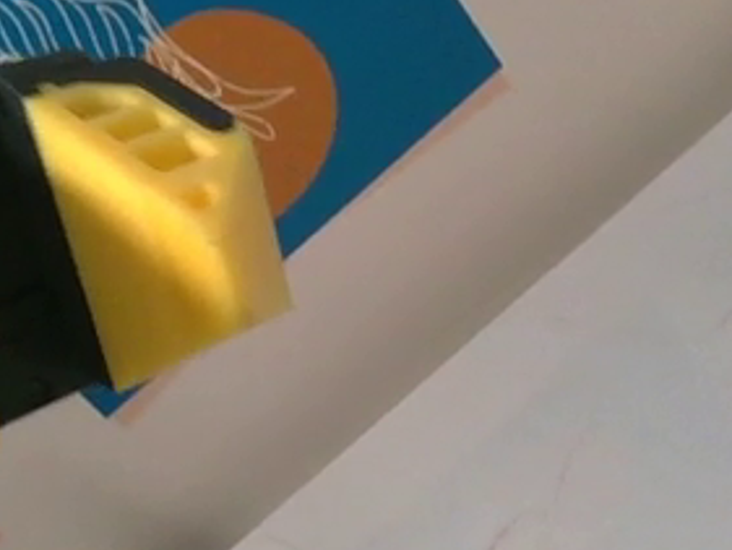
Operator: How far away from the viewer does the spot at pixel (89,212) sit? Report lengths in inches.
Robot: 6.9 inches.
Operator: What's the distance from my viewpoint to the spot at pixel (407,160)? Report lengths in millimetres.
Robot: 815 millimetres.
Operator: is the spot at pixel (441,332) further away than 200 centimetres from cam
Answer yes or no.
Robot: No.
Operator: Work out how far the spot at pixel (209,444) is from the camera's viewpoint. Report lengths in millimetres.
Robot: 816 millimetres.
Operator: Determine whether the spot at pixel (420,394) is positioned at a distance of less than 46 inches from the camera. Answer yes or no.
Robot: Yes.
